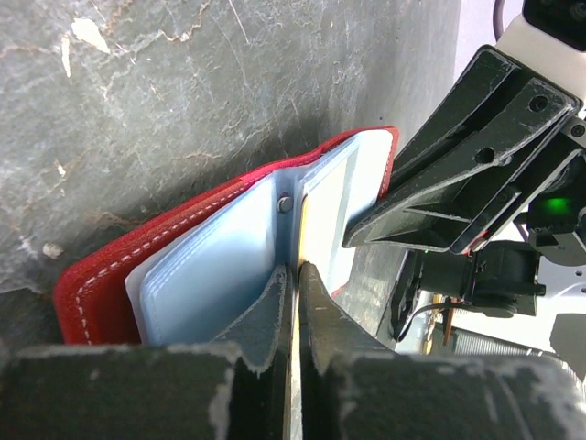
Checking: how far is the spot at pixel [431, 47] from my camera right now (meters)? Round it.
0.39 m
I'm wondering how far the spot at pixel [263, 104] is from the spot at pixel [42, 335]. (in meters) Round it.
0.09 m
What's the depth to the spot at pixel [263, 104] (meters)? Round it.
0.14 m
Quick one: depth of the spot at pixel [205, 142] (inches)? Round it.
4 in
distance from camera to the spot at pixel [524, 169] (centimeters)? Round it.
21 cm
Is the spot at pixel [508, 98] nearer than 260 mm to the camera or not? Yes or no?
yes
